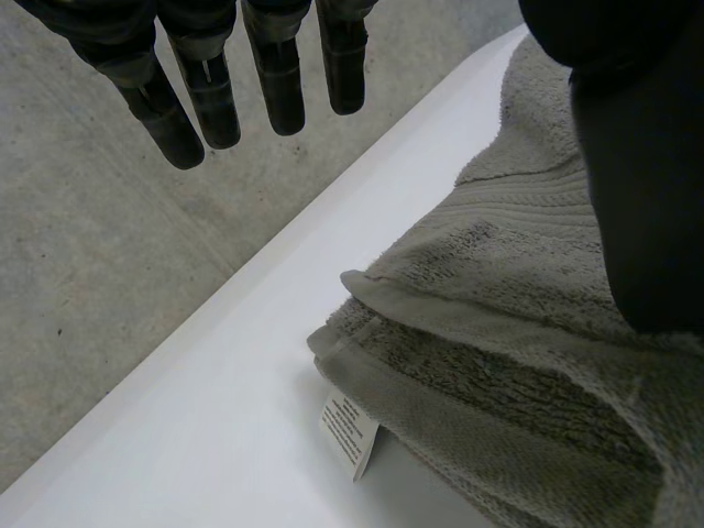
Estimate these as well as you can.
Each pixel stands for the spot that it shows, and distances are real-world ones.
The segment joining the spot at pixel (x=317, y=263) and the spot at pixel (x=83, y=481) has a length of 0.27 m.
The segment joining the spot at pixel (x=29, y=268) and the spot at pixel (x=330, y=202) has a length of 0.38 m.
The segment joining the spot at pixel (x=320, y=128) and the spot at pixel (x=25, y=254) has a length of 0.45 m.
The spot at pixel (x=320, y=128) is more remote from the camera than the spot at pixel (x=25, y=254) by 0.19 m.
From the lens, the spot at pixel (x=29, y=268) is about 0.53 m away.
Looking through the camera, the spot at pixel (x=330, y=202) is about 0.59 m away.
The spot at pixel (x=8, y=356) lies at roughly 0.52 m from the camera.
